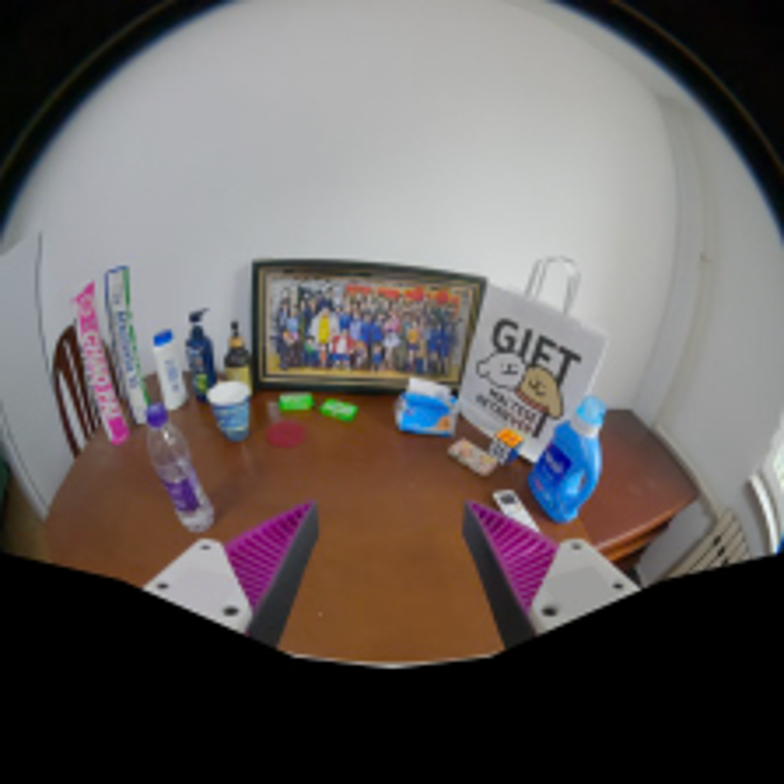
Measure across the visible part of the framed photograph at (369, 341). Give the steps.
Physical size: about 32.9 cm
Edges: (369, 264), (369, 390)
Apparent size = 390 - 264 = 126 px
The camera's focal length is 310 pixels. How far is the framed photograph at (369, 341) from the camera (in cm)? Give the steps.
Distance from the camera = focal length * physical size / apparent size = 310 * 32.9 / 126 = 80.9 cm
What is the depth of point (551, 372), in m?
0.57
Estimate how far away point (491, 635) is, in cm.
30.8
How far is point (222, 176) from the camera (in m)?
0.55
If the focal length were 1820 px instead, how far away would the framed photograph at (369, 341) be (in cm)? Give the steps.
Distance from the camera = focal length * physical size / apparent size = 1820 * 32.9 / 126 = 475.2 cm
